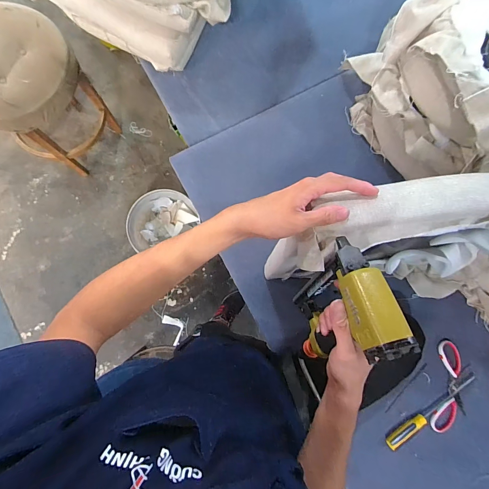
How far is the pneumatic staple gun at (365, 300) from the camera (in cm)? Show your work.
Edge pixels: (302, 349), (420, 349)
True size across the view ~ 15.7 cm
Size in the image = 420 - 302 = 118 px
Focal length ~ 290 px
Depth = focal length * true size / size in the image = 290 * 15.7 / 118 = 38.6 cm
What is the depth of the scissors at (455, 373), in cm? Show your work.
Edge pixels: (450, 340), (440, 433)
True size across the view ~ 24.4 cm
Size in the image = sqrt((450 - 440)**2 + (433 - 340)**2) = 94 px
Depth = focal length * true size / size in the image = 290 * 24.4 / 94 = 75.3 cm
